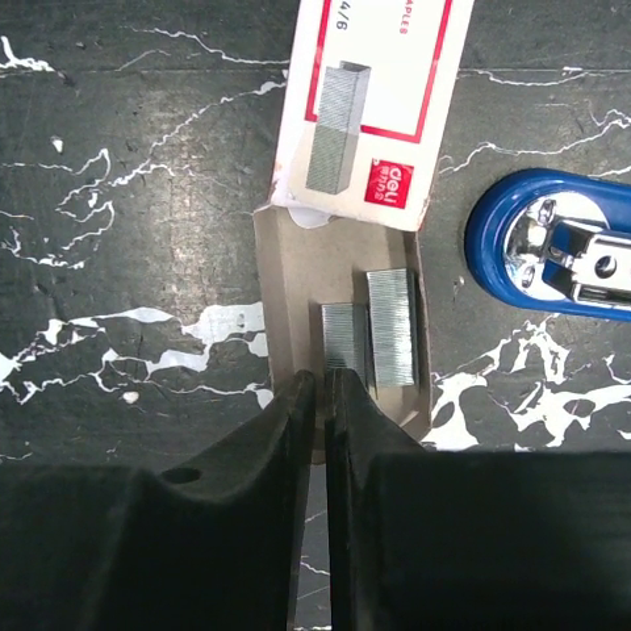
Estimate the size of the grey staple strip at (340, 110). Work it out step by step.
Actual span ≈ 2.8 cm
Edge pixels: (325, 192), (349, 63)
Span in pixels = √((349 − 325)² + (192 − 63)²) = 131 px
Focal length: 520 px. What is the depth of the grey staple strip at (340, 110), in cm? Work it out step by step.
Depth = focal length × actual span ÷ span in pixels = 520 × 2.8 ÷ 131 = 11.1 cm
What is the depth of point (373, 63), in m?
0.112
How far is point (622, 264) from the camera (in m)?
0.116
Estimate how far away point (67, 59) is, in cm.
12.4
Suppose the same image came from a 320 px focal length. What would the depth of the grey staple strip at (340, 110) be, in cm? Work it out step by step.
Depth = focal length × actual span ÷ span in pixels = 320 × 2.8 ÷ 131 = 6.8 cm
